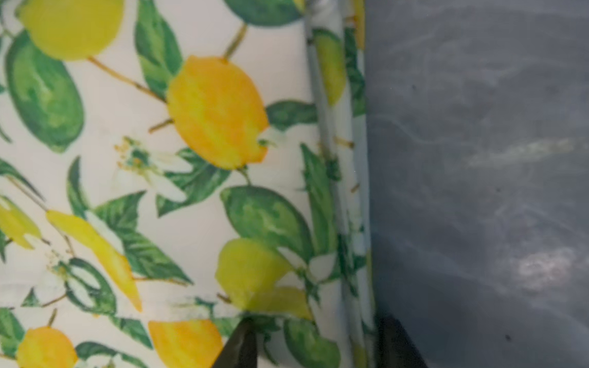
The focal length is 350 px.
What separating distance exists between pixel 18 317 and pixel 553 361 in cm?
16.7

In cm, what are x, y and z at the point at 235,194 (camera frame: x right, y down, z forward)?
(-1.4, 0.2, 8.4)

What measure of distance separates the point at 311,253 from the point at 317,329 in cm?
2.0

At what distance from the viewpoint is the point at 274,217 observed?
0.275ft

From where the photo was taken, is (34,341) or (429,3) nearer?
(429,3)

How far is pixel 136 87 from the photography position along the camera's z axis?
0.079 meters

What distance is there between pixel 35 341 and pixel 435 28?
6.30 inches

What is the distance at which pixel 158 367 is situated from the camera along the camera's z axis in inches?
4.64

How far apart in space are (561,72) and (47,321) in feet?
0.548

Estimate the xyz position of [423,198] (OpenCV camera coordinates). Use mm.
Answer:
(33, 3, 87)

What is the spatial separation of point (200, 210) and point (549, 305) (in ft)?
0.291

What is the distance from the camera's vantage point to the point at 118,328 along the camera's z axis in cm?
11.8

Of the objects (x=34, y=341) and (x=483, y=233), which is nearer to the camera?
(x=483, y=233)

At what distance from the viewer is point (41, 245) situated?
0.377 ft

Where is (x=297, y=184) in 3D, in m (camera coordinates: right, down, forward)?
(0.001, 0.000, 0.079)

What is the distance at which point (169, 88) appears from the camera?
3.03 inches

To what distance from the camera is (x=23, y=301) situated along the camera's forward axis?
0.130 meters

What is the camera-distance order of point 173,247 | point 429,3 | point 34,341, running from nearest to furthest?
point 429,3 → point 173,247 → point 34,341

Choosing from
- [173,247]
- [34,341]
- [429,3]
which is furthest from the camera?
[34,341]

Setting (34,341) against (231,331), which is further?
(34,341)

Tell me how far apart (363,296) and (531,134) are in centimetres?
5.3

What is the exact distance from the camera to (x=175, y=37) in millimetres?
72

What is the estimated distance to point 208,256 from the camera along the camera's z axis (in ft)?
0.307
